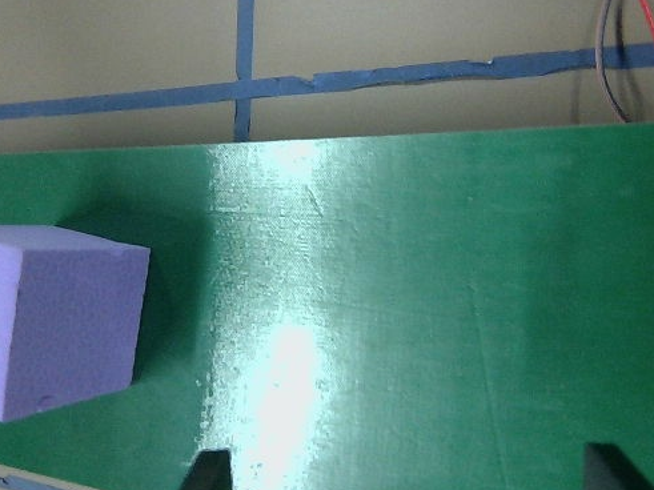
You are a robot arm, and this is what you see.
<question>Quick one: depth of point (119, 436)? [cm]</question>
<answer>approximately 27.1 cm</answer>
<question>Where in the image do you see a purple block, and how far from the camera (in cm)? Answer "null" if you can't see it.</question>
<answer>(37, 318), 22.8 cm</answer>
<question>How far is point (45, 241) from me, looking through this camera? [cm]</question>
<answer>approximately 24.1 cm</answer>
